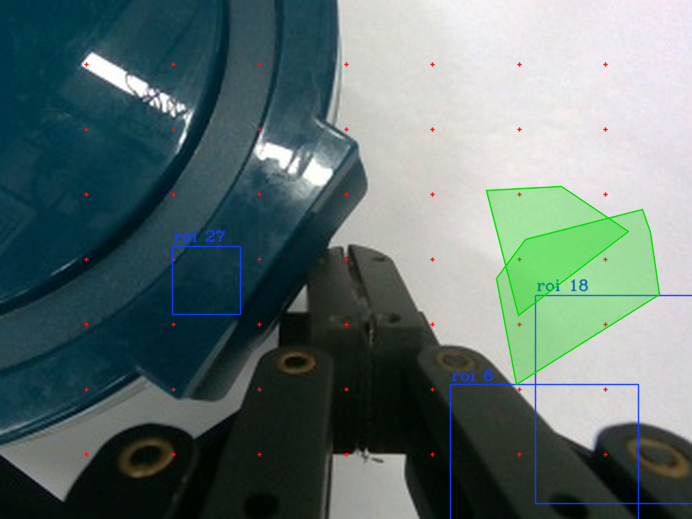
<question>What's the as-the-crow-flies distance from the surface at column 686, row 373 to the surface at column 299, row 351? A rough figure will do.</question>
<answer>129 millimeters</answer>
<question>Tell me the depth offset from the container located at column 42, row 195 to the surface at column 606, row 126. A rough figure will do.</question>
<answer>80 millimeters</answer>
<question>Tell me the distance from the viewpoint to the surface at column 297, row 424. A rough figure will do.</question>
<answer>57 millimeters</answer>
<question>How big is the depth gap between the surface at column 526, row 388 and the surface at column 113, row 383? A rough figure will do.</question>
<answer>68 millimeters</answer>
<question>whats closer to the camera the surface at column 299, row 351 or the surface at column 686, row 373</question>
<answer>the surface at column 299, row 351</answer>
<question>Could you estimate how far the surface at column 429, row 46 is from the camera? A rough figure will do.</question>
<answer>158 millimeters</answer>
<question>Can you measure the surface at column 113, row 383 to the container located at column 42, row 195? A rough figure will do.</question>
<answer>35 millimeters</answer>
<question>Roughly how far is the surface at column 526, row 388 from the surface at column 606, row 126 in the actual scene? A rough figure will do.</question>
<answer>87 millimeters</answer>
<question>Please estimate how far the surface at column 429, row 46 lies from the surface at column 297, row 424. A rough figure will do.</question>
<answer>140 millimeters</answer>
